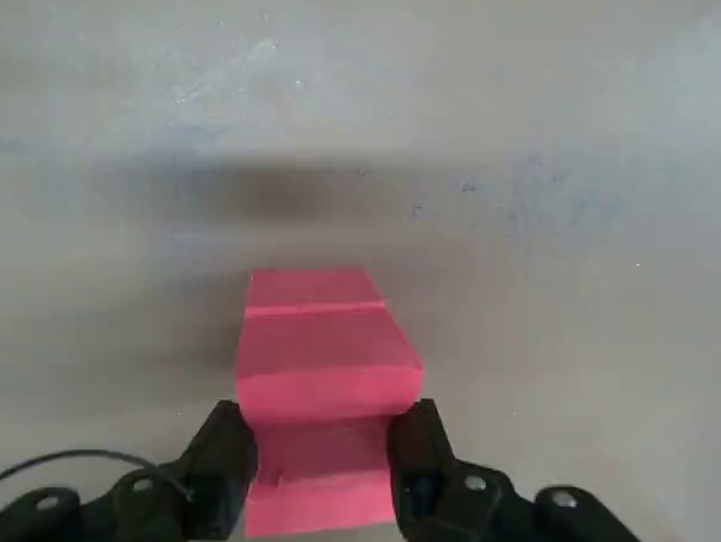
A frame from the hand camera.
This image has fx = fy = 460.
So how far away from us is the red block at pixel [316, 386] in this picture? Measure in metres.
0.137 m.
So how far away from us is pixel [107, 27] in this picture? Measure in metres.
0.210 m.
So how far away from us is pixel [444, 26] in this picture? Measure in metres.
0.236 m.
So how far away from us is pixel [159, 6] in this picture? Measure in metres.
0.211 m.
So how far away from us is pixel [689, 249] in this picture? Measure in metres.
0.301 m.
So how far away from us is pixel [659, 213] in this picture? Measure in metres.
0.289 m.
